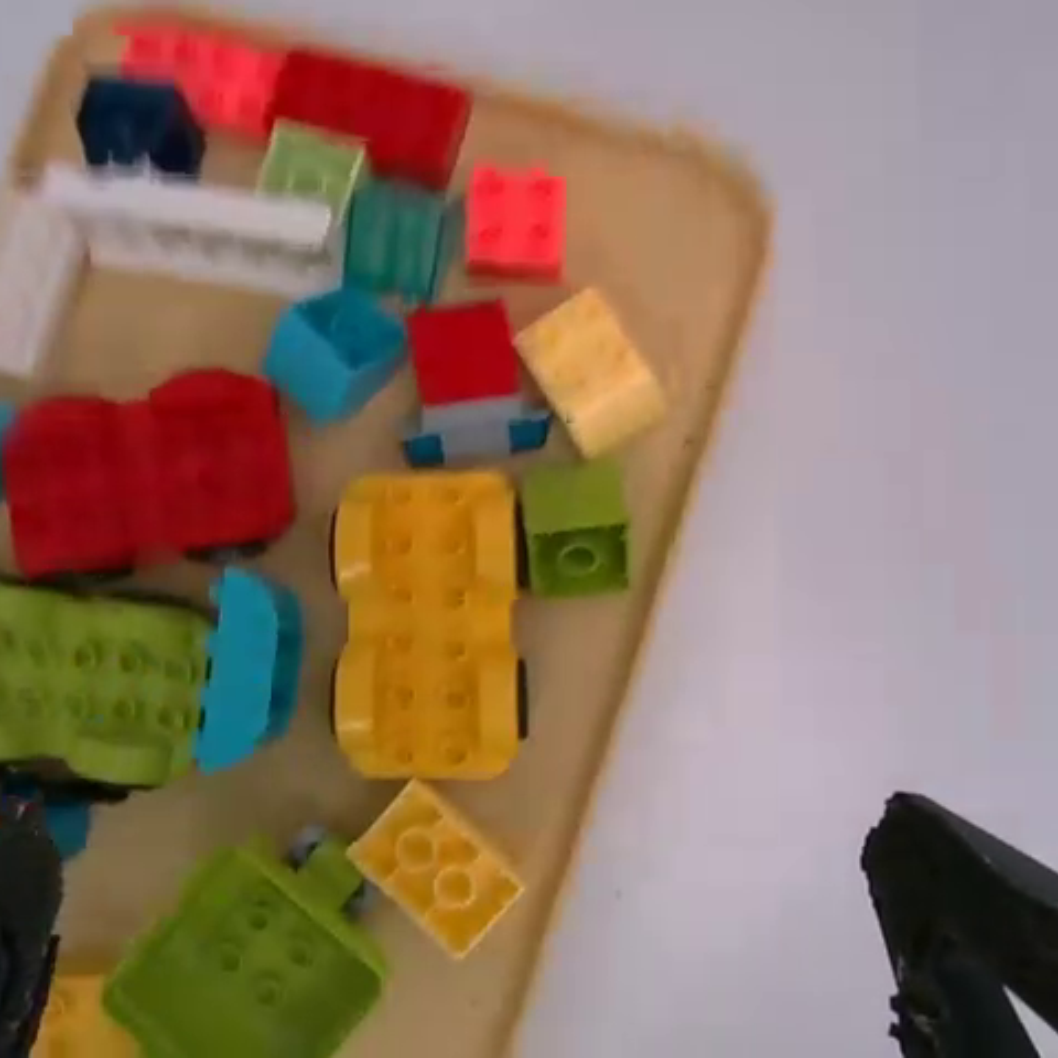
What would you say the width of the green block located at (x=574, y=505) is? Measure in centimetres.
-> 3.1 centimetres.
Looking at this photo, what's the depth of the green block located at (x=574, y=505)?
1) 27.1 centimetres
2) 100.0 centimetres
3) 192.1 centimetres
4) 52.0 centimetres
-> 1)
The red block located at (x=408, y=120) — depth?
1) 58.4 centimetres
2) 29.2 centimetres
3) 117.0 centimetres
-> 2)
